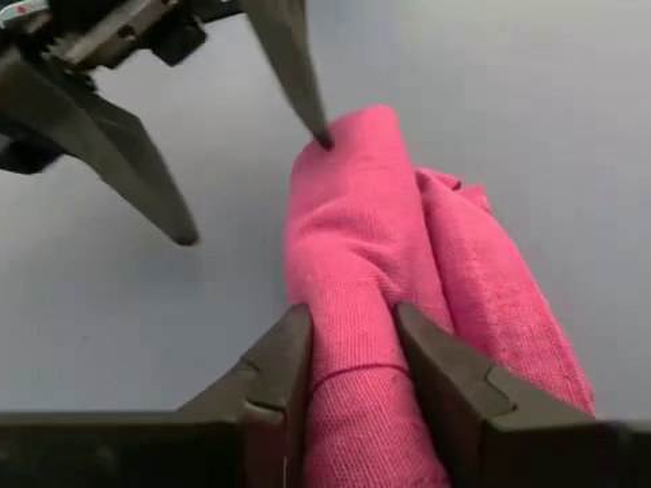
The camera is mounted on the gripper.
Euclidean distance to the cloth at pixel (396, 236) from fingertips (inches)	1
